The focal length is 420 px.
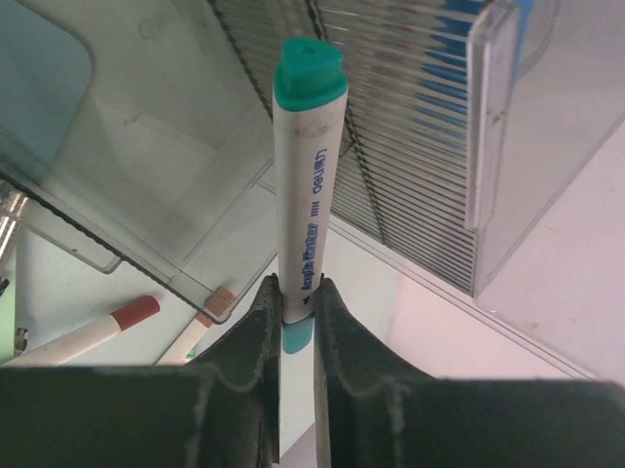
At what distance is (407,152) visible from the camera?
0.12 meters

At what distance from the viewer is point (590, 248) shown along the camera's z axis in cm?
38.3

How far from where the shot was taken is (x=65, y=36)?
0.16 m

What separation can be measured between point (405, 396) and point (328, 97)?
5.3 cm

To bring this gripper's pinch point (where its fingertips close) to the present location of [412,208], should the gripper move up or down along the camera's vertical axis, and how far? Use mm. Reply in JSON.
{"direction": "up", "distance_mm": 26}

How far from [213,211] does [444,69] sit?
200mm

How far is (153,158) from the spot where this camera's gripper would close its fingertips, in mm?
115

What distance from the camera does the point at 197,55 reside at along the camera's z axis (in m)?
0.20

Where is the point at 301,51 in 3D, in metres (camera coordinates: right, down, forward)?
(-0.002, -0.031, 0.070)

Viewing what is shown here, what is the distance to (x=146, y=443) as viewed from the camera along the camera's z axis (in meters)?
0.03

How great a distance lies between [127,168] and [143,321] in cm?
11.0

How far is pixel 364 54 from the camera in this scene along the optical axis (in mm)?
99

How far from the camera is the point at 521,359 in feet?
1.67

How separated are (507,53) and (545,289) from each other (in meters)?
0.43

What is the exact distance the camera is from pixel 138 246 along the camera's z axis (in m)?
0.23

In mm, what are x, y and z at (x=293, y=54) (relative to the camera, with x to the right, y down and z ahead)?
(-3, -30, 70)

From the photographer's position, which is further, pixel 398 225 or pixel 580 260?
pixel 580 260

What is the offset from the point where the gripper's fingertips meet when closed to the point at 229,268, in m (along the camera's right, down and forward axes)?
(-0.056, 0.008, 0.156)

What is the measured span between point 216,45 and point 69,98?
76mm

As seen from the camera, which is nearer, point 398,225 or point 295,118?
point 295,118

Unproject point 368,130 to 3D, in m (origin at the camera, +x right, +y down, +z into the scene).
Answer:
(0.017, -0.032, 0.128)

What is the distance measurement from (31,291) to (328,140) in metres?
0.19

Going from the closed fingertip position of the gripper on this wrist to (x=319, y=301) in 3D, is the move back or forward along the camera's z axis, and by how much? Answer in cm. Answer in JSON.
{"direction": "back", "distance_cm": 3.5}

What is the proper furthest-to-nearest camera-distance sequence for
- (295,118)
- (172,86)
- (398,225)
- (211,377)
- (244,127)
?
(244,127)
(172,86)
(398,225)
(295,118)
(211,377)

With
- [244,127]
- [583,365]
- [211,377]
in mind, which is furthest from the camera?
[583,365]

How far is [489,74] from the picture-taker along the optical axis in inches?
2.99

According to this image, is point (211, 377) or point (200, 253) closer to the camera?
point (211, 377)
